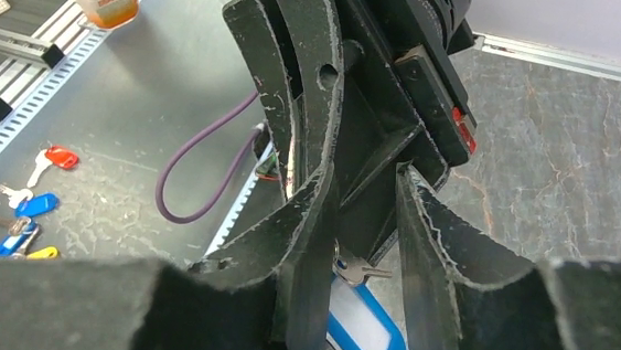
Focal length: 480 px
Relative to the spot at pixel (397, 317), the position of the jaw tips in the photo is higher.
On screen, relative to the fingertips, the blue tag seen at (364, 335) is lower.
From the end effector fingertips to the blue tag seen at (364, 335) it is 5.1 centimeters.
